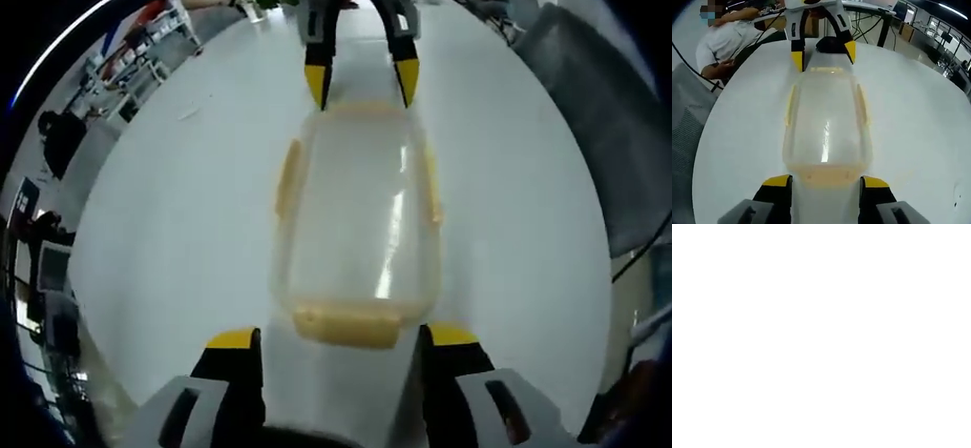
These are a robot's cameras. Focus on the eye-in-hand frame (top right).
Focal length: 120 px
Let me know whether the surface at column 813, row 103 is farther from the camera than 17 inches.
Nope
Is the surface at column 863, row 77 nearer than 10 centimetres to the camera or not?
Nope
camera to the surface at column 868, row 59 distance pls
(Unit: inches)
Depth: 10.5 inches.
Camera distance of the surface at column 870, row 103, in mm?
Roughly 184 millimetres from the viewpoint.
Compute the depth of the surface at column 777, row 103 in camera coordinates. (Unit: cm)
18.3 centimetres from the camera.
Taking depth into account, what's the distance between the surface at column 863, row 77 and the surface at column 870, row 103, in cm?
I get 6.9 centimetres.
